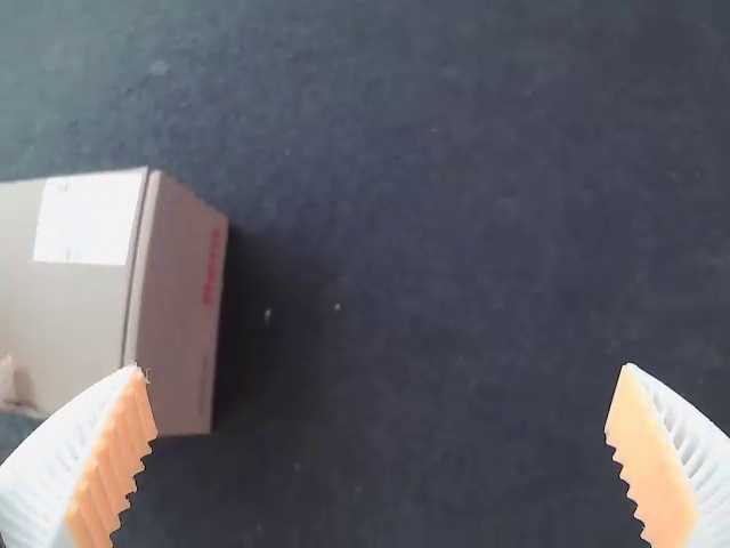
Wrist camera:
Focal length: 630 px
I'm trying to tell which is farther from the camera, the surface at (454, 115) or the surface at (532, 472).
the surface at (454, 115)

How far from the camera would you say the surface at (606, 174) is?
32.9 cm

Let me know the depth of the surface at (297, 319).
34.6 cm

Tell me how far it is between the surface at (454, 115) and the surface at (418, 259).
8.9 cm

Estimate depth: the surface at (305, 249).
35.3 cm

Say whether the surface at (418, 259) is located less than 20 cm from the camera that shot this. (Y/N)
N

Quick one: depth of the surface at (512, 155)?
34.2 cm

